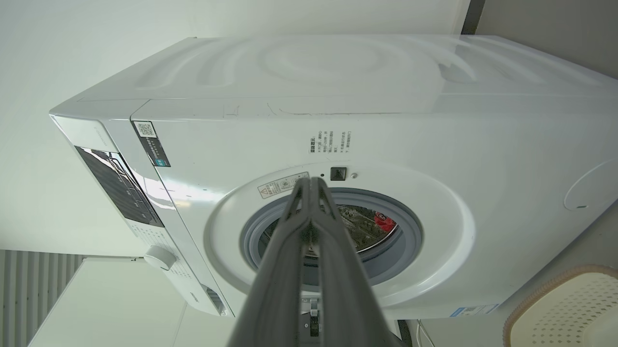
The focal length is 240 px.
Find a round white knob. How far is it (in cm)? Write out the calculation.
Position in the image: (160, 258)
Edge pixels: (147, 251), (172, 264)
Size in pixels = √((172 − 147)² + (264 − 251)²) = 28 px
Physical size ≈ 5.2 cm
Depth = focal length × physical size / size in pixels = 240 × 5.2 / 28 = 44.6 cm
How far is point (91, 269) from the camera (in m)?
1.43
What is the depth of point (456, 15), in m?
0.69
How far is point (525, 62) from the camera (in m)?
0.43
